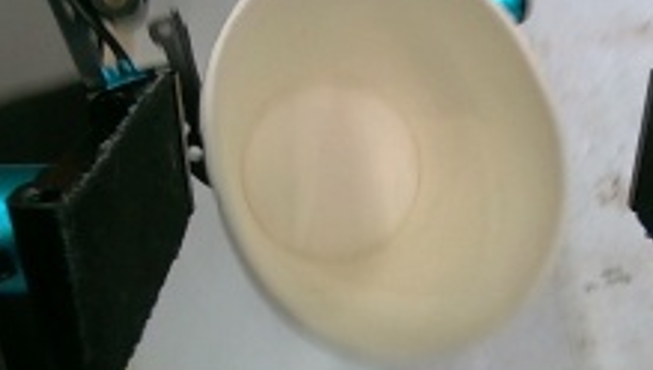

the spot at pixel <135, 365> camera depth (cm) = 21.6
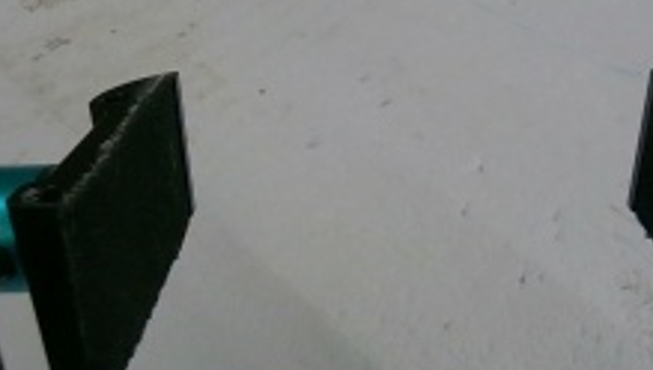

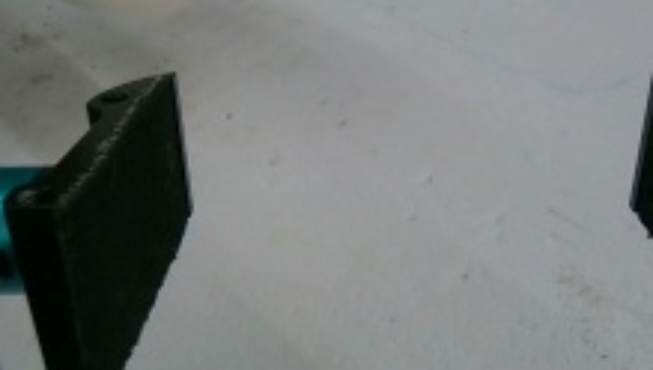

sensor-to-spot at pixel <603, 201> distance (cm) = 22.1
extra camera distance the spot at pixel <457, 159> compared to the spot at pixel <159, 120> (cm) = 13.4
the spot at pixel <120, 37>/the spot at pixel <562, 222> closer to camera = spot at pixel <562, 222>
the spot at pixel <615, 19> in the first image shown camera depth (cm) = 25.7
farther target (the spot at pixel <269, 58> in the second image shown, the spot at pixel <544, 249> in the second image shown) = spot at pixel <269, 58> in the second image shown
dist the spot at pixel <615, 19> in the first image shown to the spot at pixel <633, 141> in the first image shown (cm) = 5.7
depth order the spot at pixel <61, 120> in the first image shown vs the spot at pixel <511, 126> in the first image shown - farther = spot at pixel <61, 120> in the first image shown
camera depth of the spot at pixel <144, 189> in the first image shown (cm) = 9.3
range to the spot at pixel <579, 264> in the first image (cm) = 21.6
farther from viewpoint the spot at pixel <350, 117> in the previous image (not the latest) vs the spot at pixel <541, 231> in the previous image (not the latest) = spot at pixel <350, 117> in the previous image (not the latest)
